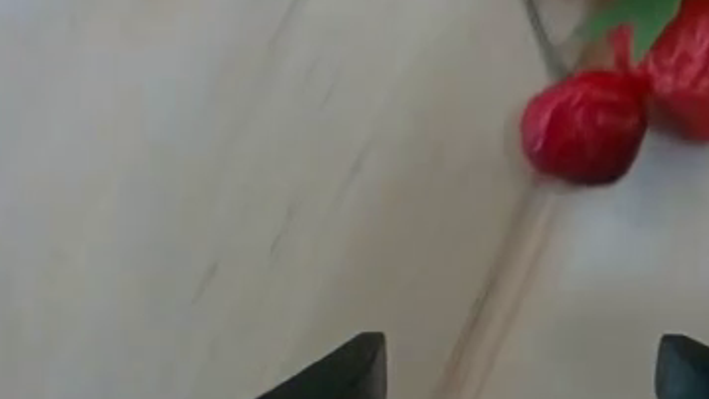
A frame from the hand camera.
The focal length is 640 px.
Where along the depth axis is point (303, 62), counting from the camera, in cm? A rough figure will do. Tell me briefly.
About 14 centimetres from the camera.
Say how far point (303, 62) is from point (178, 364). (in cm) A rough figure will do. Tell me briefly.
It's about 7 centimetres.
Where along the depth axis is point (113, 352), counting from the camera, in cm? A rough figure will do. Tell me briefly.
Depth: 14 centimetres.
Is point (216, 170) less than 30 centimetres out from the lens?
yes
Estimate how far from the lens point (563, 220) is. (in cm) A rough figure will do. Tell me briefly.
Somewhere near 13 centimetres.
